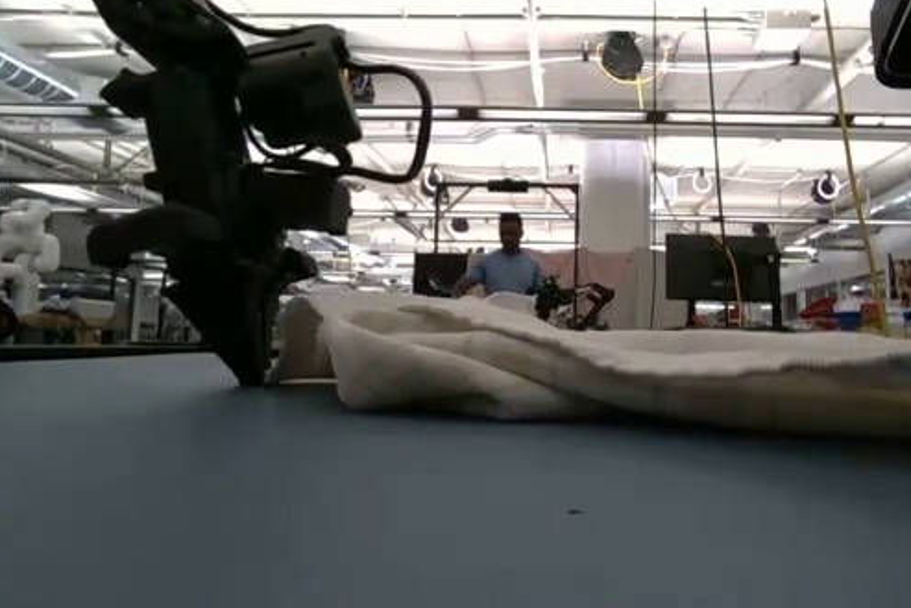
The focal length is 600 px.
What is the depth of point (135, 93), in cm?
38.8
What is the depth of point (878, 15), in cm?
20.6
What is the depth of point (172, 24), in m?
0.374
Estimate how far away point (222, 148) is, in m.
0.386
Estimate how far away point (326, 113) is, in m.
0.401
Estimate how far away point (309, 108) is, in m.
0.396
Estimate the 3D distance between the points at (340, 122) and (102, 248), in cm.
16.4
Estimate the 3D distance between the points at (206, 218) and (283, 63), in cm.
13.1
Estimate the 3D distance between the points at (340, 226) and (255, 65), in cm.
11.6
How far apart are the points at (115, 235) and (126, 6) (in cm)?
16.7
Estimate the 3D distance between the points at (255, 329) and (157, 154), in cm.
12.6
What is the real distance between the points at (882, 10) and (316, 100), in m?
0.326
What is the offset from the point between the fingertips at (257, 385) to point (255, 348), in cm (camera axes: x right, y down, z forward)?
0.2, -2.5, -0.7
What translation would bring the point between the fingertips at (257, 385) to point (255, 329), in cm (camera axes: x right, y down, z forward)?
0.1, -3.6, -0.4
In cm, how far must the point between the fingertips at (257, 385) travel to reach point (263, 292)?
6.1
